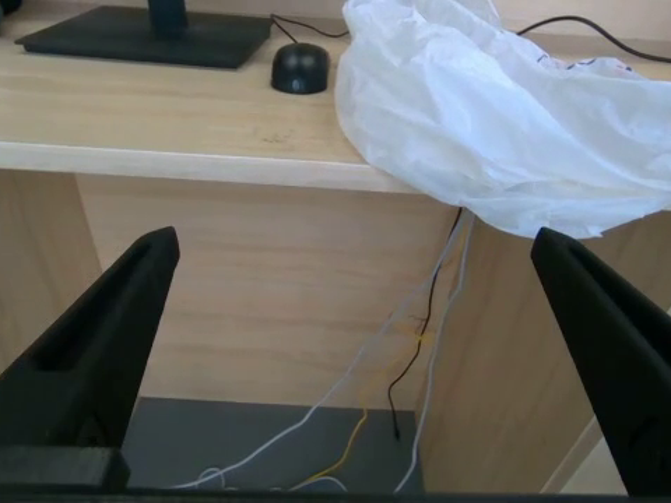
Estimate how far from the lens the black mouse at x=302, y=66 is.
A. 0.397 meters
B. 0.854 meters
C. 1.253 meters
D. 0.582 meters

A

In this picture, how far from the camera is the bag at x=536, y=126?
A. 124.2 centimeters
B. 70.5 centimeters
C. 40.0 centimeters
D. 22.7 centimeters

D

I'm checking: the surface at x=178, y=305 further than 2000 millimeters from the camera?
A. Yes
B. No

B

